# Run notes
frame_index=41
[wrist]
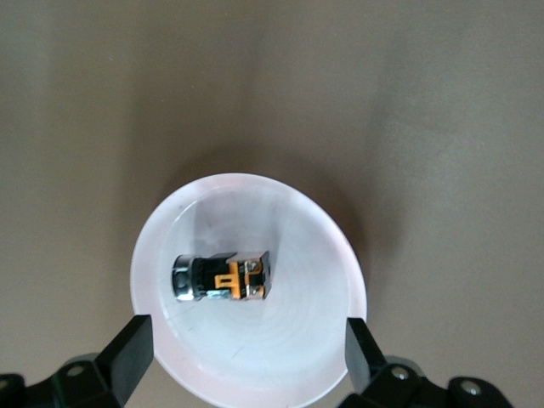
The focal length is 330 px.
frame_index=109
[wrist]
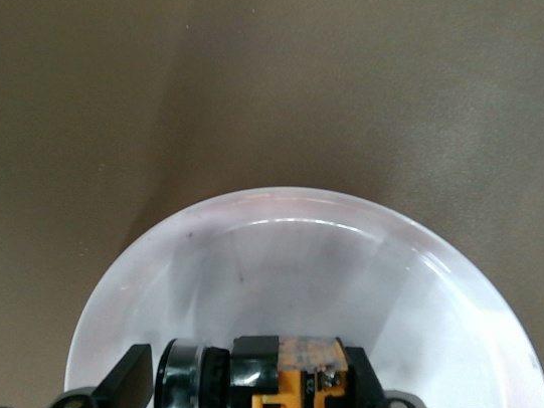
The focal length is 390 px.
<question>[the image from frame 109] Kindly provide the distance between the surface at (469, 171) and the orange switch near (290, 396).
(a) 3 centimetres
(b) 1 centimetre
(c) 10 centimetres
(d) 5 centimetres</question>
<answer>c</answer>
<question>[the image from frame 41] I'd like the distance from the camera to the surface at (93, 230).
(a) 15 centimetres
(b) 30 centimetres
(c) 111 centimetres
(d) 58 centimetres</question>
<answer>b</answer>
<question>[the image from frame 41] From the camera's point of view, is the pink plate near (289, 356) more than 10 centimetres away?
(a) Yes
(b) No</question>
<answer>a</answer>
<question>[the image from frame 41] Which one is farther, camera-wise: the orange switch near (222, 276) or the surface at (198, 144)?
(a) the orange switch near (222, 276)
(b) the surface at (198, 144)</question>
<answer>b</answer>
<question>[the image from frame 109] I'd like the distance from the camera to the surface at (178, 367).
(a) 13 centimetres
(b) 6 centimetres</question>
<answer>a</answer>
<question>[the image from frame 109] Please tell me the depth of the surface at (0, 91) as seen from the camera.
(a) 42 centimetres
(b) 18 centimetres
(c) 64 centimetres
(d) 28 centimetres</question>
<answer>b</answer>
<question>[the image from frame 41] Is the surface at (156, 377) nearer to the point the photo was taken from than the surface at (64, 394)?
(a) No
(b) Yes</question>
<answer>a</answer>
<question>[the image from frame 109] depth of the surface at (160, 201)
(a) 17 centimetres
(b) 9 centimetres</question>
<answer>a</answer>
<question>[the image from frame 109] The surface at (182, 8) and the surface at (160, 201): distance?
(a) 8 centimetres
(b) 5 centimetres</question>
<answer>a</answer>
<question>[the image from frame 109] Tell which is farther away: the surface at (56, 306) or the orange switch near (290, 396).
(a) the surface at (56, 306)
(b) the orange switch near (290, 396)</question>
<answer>a</answer>
